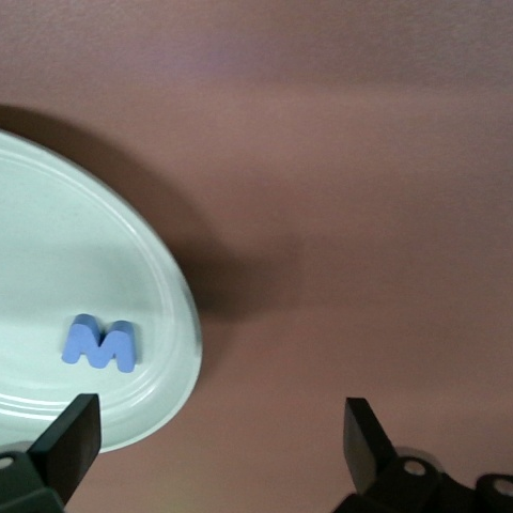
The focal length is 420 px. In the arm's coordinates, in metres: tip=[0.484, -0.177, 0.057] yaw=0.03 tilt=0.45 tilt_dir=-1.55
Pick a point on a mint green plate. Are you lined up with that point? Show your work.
Mint green plate: pixel (21, 245)
Spot straight below the gripper: (229, 315)
Gap right in the image ~ -0.096 m
Gap up in the image ~ 0.046 m
Image right, in the arm's axes = (cos(yaw), sin(yaw)) = (cos(0.03), sin(0.03)) = (1.000, 0.030)
Image up, in the arm's axes = (-sin(yaw), cos(yaw)) = (-0.030, 1.000)
Move = gap right * image right + gap up * image up = -0.096 * (1.000, 0.030) + 0.046 * (-0.030, 1.000) = (-0.097, 0.043) m
New position = tip + move = (0.484, -0.177) + (-0.097, 0.043) = (0.387, -0.134) m
Distance to move = sqrt((-0.097)**2 + 0.043**2) = 0.106 m
Lined up (within 0.02 m)? 0.106 >= 0.02, so no
